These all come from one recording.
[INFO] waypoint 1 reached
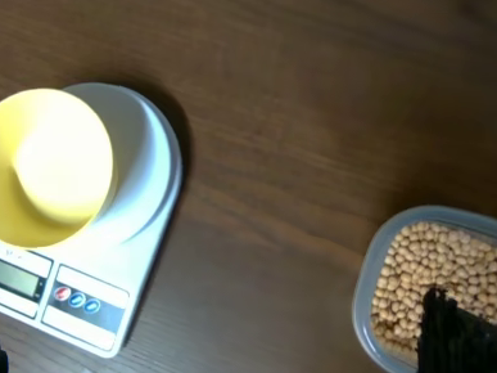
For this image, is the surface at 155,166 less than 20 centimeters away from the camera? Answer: No
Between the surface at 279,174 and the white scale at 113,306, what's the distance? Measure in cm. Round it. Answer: 18
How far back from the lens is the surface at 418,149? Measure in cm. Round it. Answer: 37
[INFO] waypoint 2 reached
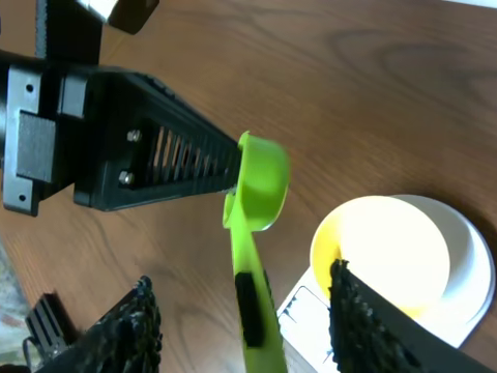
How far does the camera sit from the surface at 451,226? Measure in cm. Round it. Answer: 34
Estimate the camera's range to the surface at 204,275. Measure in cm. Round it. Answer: 48
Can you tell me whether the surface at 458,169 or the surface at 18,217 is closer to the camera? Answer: surface at 458,169
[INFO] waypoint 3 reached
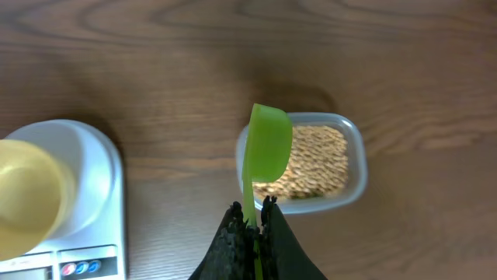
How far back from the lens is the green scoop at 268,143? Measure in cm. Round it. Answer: 13
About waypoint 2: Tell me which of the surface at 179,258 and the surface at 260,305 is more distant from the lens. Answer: surface at 179,258
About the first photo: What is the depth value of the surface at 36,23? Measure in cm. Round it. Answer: 39
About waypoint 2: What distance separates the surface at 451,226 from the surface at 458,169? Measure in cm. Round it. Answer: 9
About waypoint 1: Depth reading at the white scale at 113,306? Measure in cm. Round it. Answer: 33
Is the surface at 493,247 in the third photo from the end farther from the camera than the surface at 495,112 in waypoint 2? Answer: No
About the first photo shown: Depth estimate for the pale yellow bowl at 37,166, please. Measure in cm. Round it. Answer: 33
